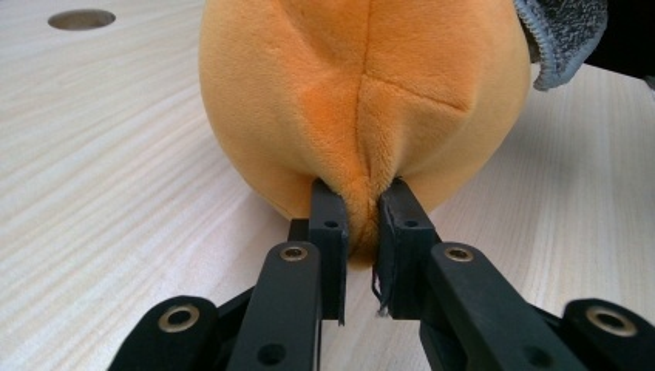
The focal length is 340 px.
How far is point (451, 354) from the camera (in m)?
0.067
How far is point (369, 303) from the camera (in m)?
0.132
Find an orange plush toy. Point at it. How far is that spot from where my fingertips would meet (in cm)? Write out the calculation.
Where the fingertips would meet: at (356, 207), depth ≈ 11.4 cm
Orange plush toy: at (365, 91), depth ≈ 8.2 cm
Ahead = object depth - fingertip depth = 8.2 - 11.4 = -3.2 cm
Right of the fingertips ≈ 0.0 cm
Down from the fingertips ≈ -3.0 cm
Straight-line distance = sqrt(ahead^2 + right^2 + down^2) = sqrt((-3.2)^2 + 0.0^2 + (-3.0)^2) = 4.4 cm
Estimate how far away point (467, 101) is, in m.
0.081
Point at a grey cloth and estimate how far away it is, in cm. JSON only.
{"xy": [564, 23], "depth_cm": 14.0}
